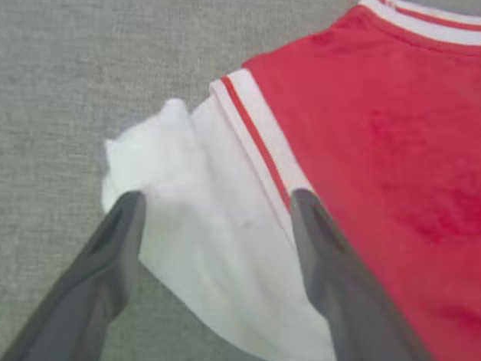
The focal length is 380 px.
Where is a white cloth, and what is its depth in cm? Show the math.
Pixel: (219, 248)
Edges: (166, 285), (278, 221)
Size in pixels = √((278 - 166)² + (285 - 221)²) = 129 px
Actual size ≈ 4.9 cm
Depth = focal length × actual size / size in pixels = 380 × 4.9 / 129 = 14.4 cm
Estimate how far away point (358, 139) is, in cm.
16.1
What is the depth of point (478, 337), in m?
0.146
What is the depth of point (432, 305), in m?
0.145
